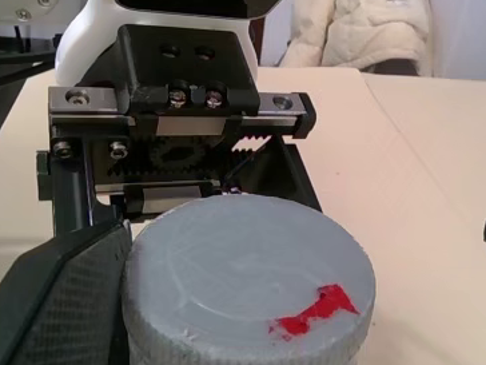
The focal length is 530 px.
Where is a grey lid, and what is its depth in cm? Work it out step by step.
Location: (223, 266)
Edge pixels: (126, 281), (371, 312)
Span in the image = √((371 - 126)² + (312 - 281)²) = 247 px
Actual span ≈ 4.1 cm
Distance from the camera = focal length × actual span / span in the image = 530 × 4.1 / 247 = 8.8 cm
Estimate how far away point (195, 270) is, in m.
0.094
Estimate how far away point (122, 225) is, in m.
0.092
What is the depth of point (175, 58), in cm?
14.3
